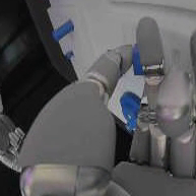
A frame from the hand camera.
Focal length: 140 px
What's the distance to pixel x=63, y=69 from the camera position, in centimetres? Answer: 55.5 cm
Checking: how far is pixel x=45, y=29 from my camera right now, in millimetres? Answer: 474 mm
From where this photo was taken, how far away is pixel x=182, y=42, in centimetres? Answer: 9.6 cm
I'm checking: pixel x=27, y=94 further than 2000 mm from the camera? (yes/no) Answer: No
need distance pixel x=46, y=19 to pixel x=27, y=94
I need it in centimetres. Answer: 111.0 cm
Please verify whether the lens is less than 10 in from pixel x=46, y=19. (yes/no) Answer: No
